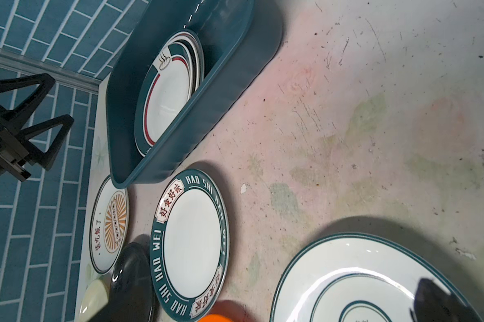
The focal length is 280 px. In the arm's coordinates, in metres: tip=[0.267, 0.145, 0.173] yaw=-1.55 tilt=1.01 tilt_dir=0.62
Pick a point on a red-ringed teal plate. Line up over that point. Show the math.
Red-ringed teal plate: at (168, 89)
Spot straight below the gripper: (406, 260)
Gap right in the picture ~ -0.347 m
Gap up in the picture ~ 0.239 m
Picture right, in the arm's axes = (cos(yaw), sin(yaw)) = (cos(-1.55), sin(-1.55)) = (0.021, -1.000)
Picture up, in the arm's axes = (-sin(yaw), cos(yaw)) = (1.000, 0.021)
Move = gap right * picture right + gap up * picture up = -0.347 * (0.021, -1.000) + 0.239 * (1.000, 0.021) = (0.232, 0.352) m
Goal = tip + move = (0.267, 0.145) + (0.232, 0.352) = (0.499, 0.497) m
Length of the move = sqrt(0.232**2 + 0.352**2) = 0.422 m
Lined up before moving (within 0.02 m)? 0.422 >= 0.02, so no
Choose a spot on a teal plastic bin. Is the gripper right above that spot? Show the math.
Teal plastic bin: at (240, 51)
Spot straight below the gripper: (406, 260)
Gap right in the picture ~ -0.125 m
Gap up in the picture ~ 0.194 m
Picture right, in the arm's axes = (cos(yaw), sin(yaw)) = (cos(-1.55), sin(-1.55)) = (0.021, -1.000)
Picture up, in the arm's axes = (-sin(yaw), cos(yaw)) = (1.000, 0.021)
Move = gap right * picture right + gap up * picture up = -0.125 * (0.021, -1.000) + 0.194 * (1.000, 0.021) = (0.191, 0.129) m
Goal = tip + move = (0.267, 0.145) + (0.191, 0.129) = (0.458, 0.274) m
Length of the move = sqrt(0.191**2 + 0.129**2) = 0.230 m
Lined up (within 0.02 m)? 0.230 >= 0.02, so no
